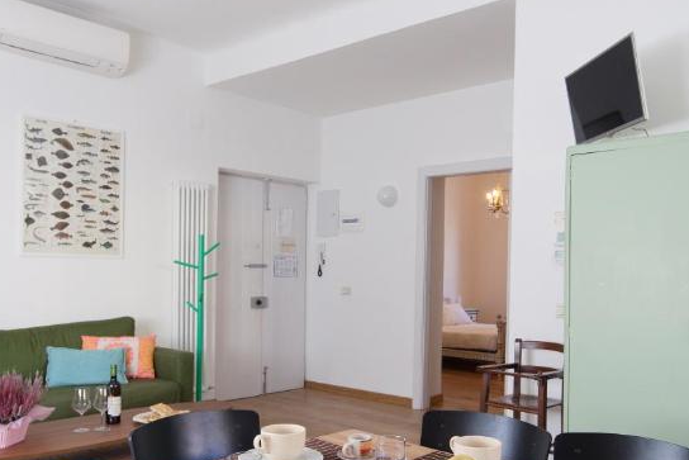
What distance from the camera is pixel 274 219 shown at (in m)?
6.37

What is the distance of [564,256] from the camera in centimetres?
303

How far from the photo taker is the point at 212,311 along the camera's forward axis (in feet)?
18.6

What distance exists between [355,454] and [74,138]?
155 inches

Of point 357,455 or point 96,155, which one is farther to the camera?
point 96,155

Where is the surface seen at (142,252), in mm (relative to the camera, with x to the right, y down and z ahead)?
(-1571, 188, 5161)

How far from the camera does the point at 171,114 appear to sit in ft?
17.7

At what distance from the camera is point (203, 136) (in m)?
5.63

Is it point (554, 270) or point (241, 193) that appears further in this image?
point (241, 193)

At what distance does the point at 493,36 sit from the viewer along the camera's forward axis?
4.24m

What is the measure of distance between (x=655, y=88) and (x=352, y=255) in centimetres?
362

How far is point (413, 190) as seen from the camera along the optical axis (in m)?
5.71

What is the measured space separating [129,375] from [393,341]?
7.74 feet

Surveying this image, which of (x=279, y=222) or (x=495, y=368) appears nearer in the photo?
(x=495, y=368)

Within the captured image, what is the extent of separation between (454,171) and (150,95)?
255cm

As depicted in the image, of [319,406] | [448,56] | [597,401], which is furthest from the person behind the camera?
[319,406]

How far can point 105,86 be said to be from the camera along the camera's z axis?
5014 mm

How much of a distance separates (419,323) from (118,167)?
9.08 feet

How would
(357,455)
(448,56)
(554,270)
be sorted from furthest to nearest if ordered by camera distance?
(448,56) > (554,270) > (357,455)

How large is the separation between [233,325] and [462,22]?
11.2ft

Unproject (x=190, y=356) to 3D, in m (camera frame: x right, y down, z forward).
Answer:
(-1.07, 0.90, 4.58)

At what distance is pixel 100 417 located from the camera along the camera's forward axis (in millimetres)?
3504

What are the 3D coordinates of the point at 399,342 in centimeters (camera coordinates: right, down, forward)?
(51, 103, 575)
